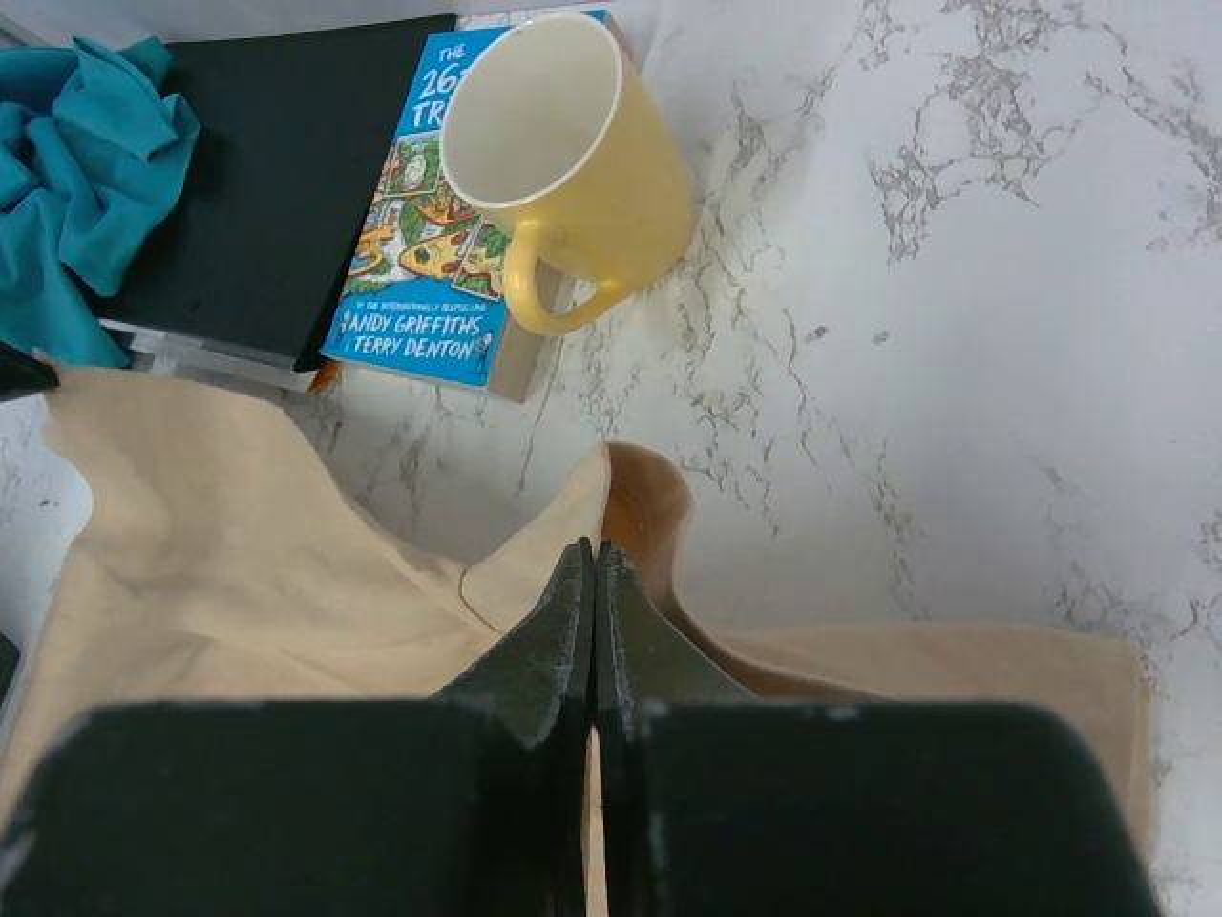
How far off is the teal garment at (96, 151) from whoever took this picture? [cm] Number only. 52.8
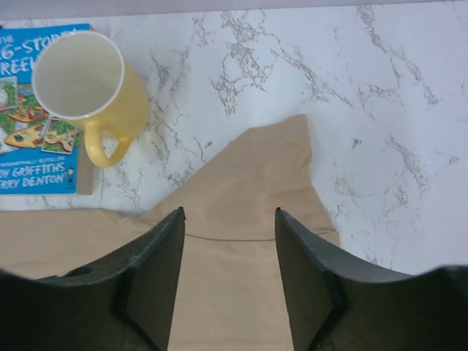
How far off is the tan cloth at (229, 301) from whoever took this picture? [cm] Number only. 30.5
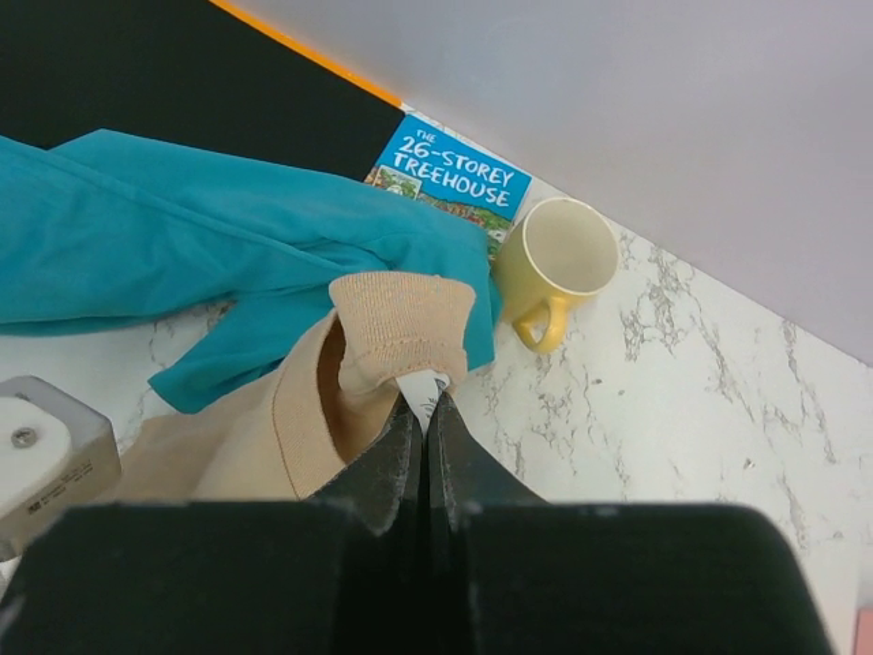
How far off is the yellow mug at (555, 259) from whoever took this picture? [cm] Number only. 43.1
